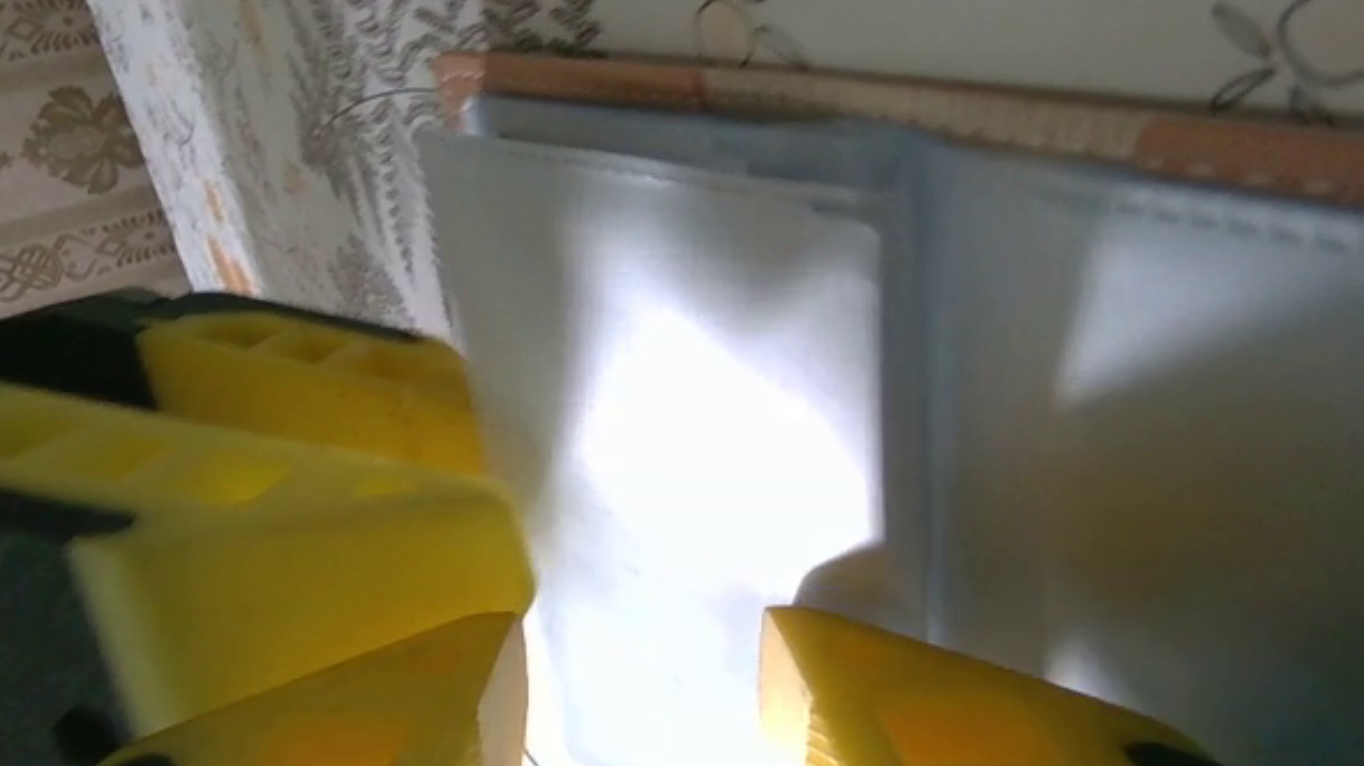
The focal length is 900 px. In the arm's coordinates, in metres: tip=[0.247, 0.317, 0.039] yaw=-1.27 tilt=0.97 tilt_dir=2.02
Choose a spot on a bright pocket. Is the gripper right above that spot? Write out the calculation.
Bright pocket: pixel (695, 425)
Spot straight below the gripper: (744, 589)
Gap right in the picture ≈ -0.008 m
Gap up in the picture ≈ 0.018 m
Picture right, in the arm's axes = (cos(yaw), sin(yaw)) = (cos(-1.27), sin(-1.27)) = (0.296, -0.955)
Picture up, in the arm's axes = (-sin(yaw), cos(yaw)) = (0.955, 0.296)
Move = gap right × picture right + gap up × picture up = -0.008 × (0.296, -0.955) + 0.018 × (0.955, 0.296) = (0.015, 0.013) m
Target = tip + move = (0.247, 0.317) + (0.015, 0.013) = (0.262, 0.330) m
Distance to move = √(0.015² + 0.013²) = 0.01985 m
Lined up (within 0.02 m)? 0.01985 < 0.02, so yes
